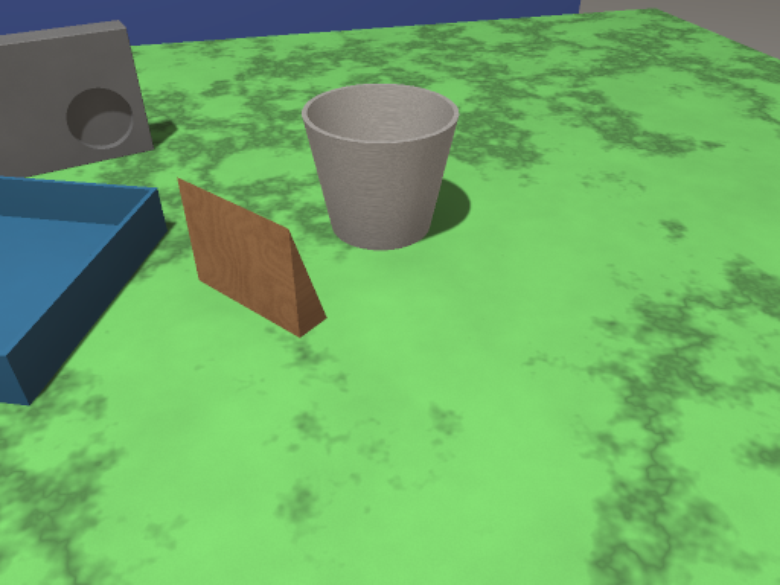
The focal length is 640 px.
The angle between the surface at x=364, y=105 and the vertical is 11 degrees.
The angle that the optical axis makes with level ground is 37 degrees.
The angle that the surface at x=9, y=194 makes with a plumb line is 0 degrees.
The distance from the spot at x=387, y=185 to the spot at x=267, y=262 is 9cm.
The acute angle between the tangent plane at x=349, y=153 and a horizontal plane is 80 degrees.
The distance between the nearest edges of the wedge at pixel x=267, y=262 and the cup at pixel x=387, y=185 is 6cm.
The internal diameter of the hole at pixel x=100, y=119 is 5cm.
